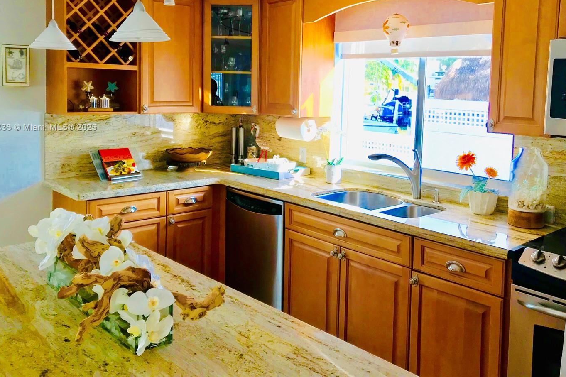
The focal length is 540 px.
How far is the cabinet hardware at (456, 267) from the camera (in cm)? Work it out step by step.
Edge pixels: (445, 265), (464, 267)
Actual size ≈ 8.8 cm
Size in pixels = √((464 − 445)² + (267 − 265)²) = 19 px
Depth = focal length × actual size / size in pixels = 540 × 8.8 / 19 = 250.1 cm
